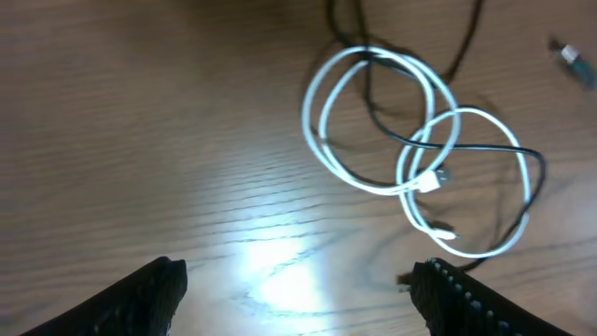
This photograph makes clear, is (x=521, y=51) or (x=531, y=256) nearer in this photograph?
(x=521, y=51)

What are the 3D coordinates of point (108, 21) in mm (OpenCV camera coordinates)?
(-113, -86, 176)

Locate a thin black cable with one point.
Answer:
(485, 147)

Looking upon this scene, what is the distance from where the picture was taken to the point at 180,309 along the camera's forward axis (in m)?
0.229

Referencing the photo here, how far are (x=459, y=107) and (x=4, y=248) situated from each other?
329 mm

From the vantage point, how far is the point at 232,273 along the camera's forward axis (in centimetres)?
22.8

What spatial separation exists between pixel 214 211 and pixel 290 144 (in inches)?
2.83

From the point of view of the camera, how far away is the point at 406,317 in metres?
0.264

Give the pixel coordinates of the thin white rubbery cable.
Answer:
(431, 180)

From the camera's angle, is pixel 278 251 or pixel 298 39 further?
pixel 278 251

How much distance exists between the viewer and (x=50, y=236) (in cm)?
20.1

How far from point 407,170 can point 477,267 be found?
0.386ft

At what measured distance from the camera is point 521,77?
22.7cm

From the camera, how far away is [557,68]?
0.229 m

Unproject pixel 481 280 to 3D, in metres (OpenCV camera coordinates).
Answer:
(0.161, 0.100, 0.267)

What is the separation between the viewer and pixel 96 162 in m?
0.194

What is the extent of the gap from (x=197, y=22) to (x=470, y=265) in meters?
0.284

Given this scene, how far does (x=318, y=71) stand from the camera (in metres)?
0.203

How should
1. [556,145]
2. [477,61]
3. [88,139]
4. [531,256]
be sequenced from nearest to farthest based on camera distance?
[88,139], [477,61], [556,145], [531,256]
